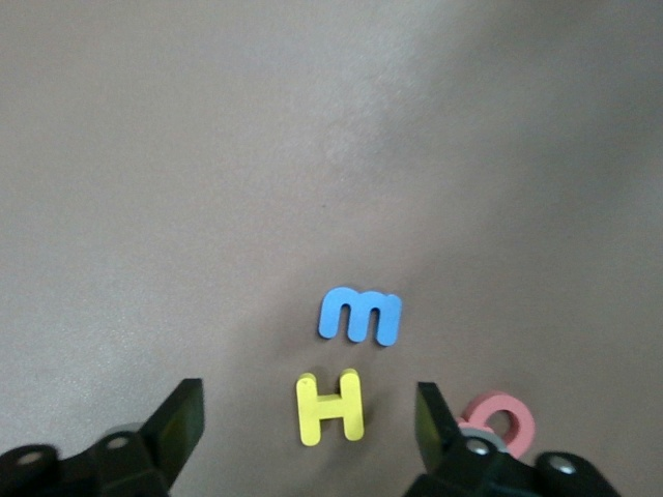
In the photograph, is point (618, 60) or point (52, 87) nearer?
point (52, 87)

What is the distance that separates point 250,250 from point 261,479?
10.9cm

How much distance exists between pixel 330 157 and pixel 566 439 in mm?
183

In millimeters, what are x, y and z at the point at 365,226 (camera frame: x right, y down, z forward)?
(15, -13, 194)

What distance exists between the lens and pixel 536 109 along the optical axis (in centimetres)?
20.0

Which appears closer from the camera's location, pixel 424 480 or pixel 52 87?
pixel 424 480

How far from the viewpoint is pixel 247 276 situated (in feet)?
0.621

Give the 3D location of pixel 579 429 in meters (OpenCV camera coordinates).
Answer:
(0.124, 0.089, 0.201)

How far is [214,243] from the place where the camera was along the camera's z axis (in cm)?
18.8

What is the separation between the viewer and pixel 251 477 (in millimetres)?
189

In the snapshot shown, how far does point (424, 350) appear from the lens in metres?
0.195

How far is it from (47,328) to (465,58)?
0.776ft

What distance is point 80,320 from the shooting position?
0.600 ft

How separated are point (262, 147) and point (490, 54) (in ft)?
0.401

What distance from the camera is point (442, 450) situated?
0.115m

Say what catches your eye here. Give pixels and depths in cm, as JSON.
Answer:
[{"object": "pink letter", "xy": [499, 422], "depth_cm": 19.8}]

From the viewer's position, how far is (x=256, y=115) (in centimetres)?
19.0

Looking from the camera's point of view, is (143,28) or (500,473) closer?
(500,473)
